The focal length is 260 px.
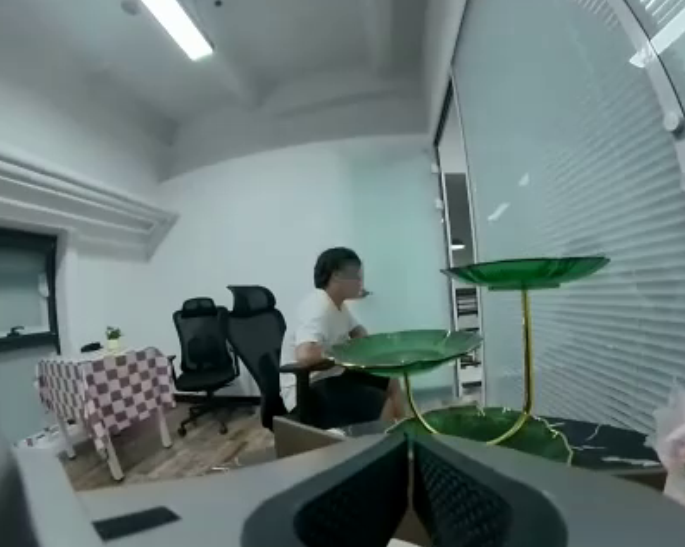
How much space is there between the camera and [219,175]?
278.8cm

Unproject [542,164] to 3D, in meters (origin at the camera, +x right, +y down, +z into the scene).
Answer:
(0.538, -0.329, 0.578)

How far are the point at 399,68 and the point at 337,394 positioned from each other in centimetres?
308.7

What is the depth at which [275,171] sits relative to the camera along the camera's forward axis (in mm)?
2621

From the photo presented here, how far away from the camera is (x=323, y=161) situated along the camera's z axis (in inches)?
98.71

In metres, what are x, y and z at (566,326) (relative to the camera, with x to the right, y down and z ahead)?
(0.564, 0.126, 0.498)

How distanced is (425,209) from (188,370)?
2620 mm

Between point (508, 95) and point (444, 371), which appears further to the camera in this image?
point (444, 371)

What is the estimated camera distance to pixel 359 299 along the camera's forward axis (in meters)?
2.313

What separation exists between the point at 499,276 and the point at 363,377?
1.223m

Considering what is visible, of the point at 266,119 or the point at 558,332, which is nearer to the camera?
the point at 558,332

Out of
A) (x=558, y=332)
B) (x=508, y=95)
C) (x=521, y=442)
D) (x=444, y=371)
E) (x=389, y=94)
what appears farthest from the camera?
(x=389, y=94)

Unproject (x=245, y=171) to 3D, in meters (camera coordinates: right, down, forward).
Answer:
(-1.018, -1.048, 2.708)

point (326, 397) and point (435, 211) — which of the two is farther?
point (435, 211)

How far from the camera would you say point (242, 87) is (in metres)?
2.514

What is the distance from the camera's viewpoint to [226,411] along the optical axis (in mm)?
2401

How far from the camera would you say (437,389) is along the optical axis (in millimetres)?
2110

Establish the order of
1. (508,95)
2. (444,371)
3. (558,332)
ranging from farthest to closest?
(444,371), (508,95), (558,332)

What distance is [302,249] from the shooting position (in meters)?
2.473

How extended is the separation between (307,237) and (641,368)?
2421 millimetres

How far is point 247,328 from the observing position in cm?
145.8

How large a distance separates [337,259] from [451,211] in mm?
1473

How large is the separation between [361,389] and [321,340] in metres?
0.391
